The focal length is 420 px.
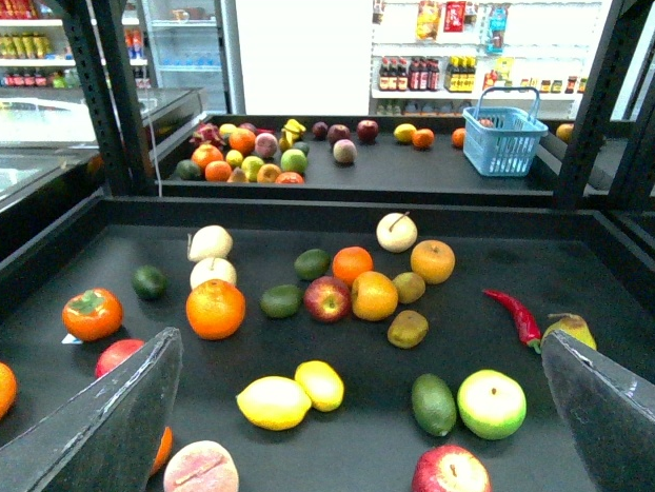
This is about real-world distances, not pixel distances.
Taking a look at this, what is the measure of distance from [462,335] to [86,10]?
0.98 metres

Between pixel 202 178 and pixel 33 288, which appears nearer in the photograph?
pixel 33 288

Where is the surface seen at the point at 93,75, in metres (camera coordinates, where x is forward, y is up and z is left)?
(0.916, 0.376, 0.516)

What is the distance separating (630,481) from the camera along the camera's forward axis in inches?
2.96

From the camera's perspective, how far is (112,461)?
7.2 centimetres

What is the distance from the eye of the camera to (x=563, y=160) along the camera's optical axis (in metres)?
0.94

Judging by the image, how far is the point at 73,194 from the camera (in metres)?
1.05

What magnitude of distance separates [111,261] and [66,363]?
1.036 ft

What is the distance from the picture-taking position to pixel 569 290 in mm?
826

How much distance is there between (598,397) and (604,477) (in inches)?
0.62

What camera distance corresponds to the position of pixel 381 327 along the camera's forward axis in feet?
2.42

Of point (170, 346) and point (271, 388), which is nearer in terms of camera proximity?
point (170, 346)

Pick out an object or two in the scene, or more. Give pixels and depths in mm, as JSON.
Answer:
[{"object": "red chili", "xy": [515, 315], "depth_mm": 728}, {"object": "green apple", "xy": [493, 405], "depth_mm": 519}, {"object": "green avocado", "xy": [434, 405], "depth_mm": 543}, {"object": "orange", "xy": [216, 308], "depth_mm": 670}, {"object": "larger oval lemon", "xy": [272, 402], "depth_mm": 534}, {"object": "red apple", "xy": [450, 474], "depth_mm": 436}]

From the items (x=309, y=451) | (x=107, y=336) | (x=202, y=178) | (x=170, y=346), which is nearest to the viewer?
(x=170, y=346)

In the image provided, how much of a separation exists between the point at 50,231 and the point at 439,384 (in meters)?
0.84

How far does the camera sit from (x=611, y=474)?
0.08 meters

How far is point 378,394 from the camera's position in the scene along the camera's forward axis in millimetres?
611

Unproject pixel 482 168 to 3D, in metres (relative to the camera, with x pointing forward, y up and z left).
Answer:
(1.292, 0.239, -0.478)
